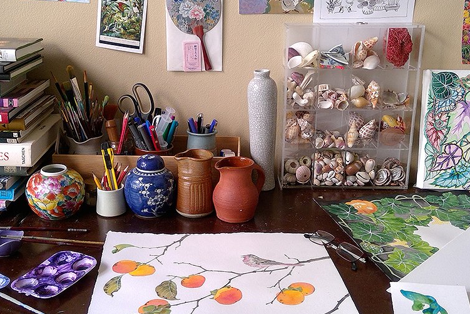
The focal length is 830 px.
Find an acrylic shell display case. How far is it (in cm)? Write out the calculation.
Pixel: (344, 112)
Edge pixels: (333, 187), (362, 23)
Apparent span = sqrt((362 - 333)^2 + (187 - 23)^2) = 167 px
Physical span: about 34.8 cm
Depth = focal length * physical span / apparent span = 830 * 34.8 / 167 = 173.0 cm
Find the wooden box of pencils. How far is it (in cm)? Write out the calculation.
Pixel: (131, 160)
Edge pixels: (53, 162), (240, 148)
Apparent span = sqrt((240 - 53)^2 + (162 - 148)^2) = 188 px
Physical span: about 37.3 cm
Depth = focal length * physical span / apparent span = 830 * 37.3 / 188 = 164.7 cm
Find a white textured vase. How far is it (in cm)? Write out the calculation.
Pixel: (262, 122)
Edge pixels: (261, 70), (266, 189)
Apparent span = sqrt((266 - 261)^2 + (189 - 70)^2) = 119 px
Physical span: about 24.0 cm
Depth = focal length * physical span / apparent span = 830 * 24.0 / 119 = 167.4 cm
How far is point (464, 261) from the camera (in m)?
1.412
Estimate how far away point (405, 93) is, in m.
1.737
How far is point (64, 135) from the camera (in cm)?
174.7
